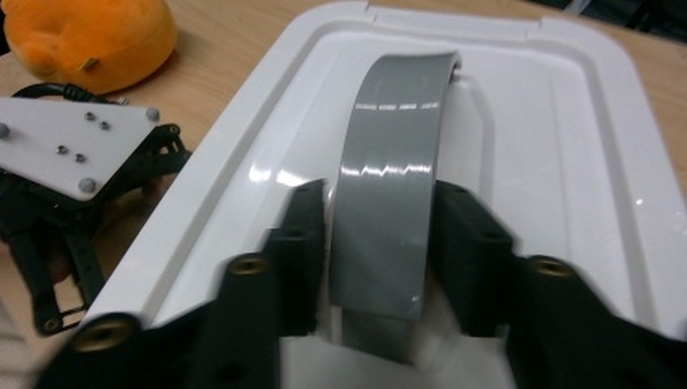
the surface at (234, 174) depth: 6.3 inches.
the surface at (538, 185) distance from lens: 5.4 inches.
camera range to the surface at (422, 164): 3.7 inches.
